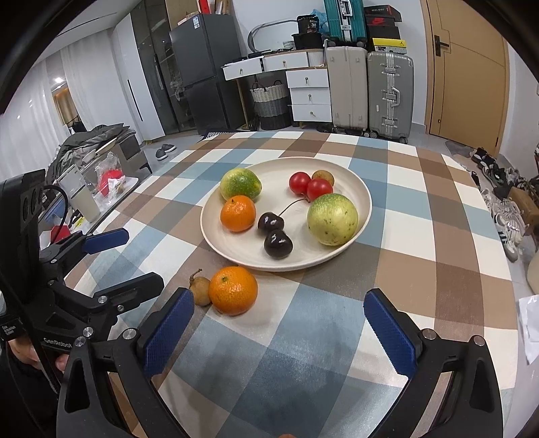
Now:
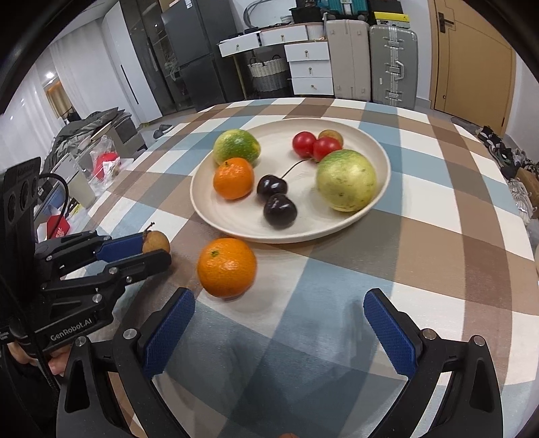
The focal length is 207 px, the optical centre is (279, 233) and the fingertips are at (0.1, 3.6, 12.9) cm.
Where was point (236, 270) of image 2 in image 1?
[241, 292]
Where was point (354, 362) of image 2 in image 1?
[337, 367]
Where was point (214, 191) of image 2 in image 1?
[220, 223]
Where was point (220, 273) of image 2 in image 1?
[230, 294]
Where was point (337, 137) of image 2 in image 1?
[328, 178]
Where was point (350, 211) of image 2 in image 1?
[334, 245]
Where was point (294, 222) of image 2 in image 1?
[289, 254]
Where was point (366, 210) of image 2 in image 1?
[349, 243]
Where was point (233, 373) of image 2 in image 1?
[234, 376]
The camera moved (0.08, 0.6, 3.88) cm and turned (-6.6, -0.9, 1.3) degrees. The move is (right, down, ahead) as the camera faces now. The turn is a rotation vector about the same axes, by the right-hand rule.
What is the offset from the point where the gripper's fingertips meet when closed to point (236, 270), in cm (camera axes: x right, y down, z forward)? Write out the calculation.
In image 1: (241, 292)
Lens distortion: small
Corrected for the turn = (241, 292) rotated by (6.6, 0.9, -1.3) degrees = (246, 268)
Shift in x = 246 - 236 = 10 px
Pixels from centre = 246 - 279 = -33 px
Depth = (focal length * move right - pixels from centre * move ahead) / shift = (207 * 0.08 - (-33) * 3.88) / 10 = (16.56 - (-128.04)) / 10 = 144.6 / 10 = 14.5 cm
Right of the camera = (x - centre x) * depth / focal length = (236 - 279) * 14.5 / 207 = -3.0 cm
Down from the camera = (y - centre y) * depth / focal length = (270 - 233) * 14.5 / 207 = 2.6 cm
From the fingertips = (right, down, depth) - fingertips = (-3.0, 2.6, 14.5) - (0.1, 3.6, 12.9) = (-3.1, -1.0, 1.6) cm
Between the fingers? no
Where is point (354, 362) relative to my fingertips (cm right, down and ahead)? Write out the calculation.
In image 1: (337, 367)
Lens distortion: too large to triangulate
Estimated depth ≈ 11.3 cm
Right of the camera ≈ 5.0 cm
Down from the camera ≈ 8.7 cm
From the fingertips = (right, down, depth) - fingertips = (5.0, 8.7, 11.3) - (0.1, 3.6, 12.9) = (4.9, 5.1, -1.6) cm
Between the fingers? no
